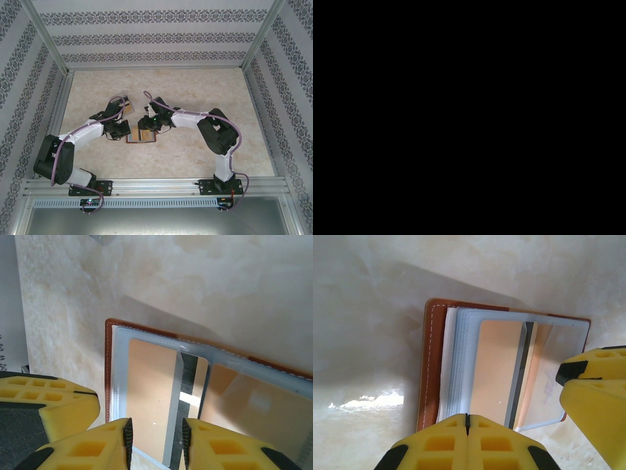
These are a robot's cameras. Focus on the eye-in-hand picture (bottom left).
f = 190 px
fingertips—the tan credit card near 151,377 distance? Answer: 0.04 m
